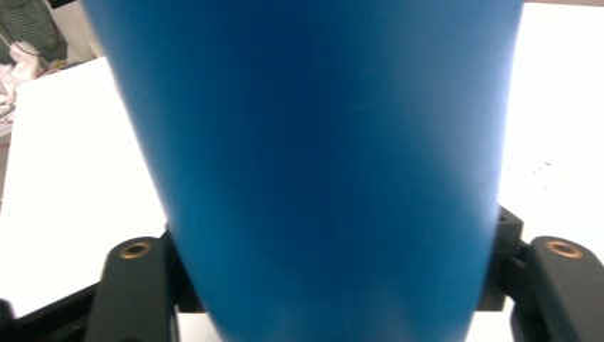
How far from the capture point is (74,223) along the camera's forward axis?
0.560ft

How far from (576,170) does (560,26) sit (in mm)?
223

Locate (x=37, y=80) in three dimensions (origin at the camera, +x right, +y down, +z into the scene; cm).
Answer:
(-37.2, -12.7, 43.3)

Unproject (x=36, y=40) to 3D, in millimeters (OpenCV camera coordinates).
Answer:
(-2202, -1080, 2557)

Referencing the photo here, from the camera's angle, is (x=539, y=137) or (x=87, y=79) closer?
(x=539, y=137)

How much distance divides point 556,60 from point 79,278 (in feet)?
1.11

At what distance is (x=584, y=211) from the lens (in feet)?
0.42

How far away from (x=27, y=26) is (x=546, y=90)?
3485 mm

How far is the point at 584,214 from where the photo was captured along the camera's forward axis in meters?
0.13

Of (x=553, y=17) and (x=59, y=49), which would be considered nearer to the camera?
(x=553, y=17)

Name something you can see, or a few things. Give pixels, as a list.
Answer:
- bottle (321, 163)

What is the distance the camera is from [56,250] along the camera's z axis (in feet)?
0.51

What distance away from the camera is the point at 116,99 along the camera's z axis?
31.6 centimetres

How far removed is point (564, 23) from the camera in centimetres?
29.1

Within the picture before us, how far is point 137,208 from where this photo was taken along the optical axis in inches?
6.75

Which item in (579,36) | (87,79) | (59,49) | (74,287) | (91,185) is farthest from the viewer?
(59,49)

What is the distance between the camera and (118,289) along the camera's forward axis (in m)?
0.06

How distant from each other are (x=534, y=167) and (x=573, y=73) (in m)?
0.12
